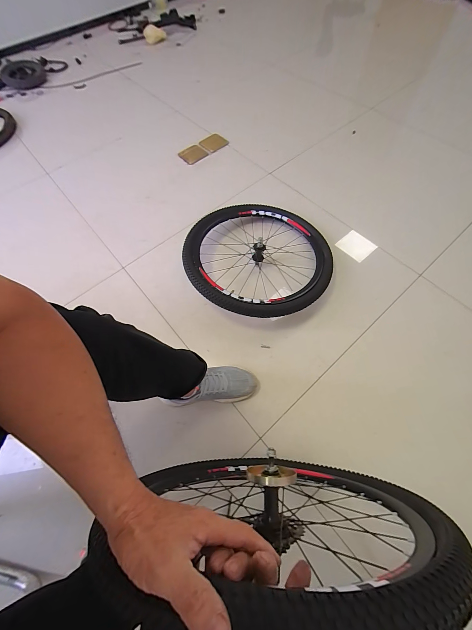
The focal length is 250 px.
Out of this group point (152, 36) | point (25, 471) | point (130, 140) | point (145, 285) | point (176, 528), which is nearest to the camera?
point (176, 528)

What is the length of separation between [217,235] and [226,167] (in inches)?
18.34

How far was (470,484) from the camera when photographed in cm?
61.5

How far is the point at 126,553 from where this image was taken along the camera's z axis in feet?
0.753

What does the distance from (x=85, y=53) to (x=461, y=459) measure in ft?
8.887

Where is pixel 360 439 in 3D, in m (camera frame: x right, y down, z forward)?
(0.344, 0.337, 0.683)

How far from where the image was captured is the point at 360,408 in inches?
28.44

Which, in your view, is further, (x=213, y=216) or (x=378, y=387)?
(x=213, y=216)

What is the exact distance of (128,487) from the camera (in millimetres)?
259

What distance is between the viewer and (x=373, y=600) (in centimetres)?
20.8

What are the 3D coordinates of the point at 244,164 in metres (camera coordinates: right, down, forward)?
(0.046, -0.750, 1.221)

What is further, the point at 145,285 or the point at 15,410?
the point at 145,285

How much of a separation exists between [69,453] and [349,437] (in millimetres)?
676

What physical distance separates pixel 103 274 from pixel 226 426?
0.729 m

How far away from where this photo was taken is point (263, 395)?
2.521 feet

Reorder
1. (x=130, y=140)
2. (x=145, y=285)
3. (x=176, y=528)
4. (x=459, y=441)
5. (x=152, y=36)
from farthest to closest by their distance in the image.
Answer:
(x=152, y=36)
(x=130, y=140)
(x=145, y=285)
(x=459, y=441)
(x=176, y=528)

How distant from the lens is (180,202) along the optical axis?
1162mm

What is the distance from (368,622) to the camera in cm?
19.7

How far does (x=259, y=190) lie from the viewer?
45.34 inches

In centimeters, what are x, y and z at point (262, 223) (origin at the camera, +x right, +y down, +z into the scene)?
(11.4, -38.6, 103.6)

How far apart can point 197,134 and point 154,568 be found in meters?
1.589

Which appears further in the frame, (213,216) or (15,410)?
(213,216)

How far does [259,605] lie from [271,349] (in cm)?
63.6
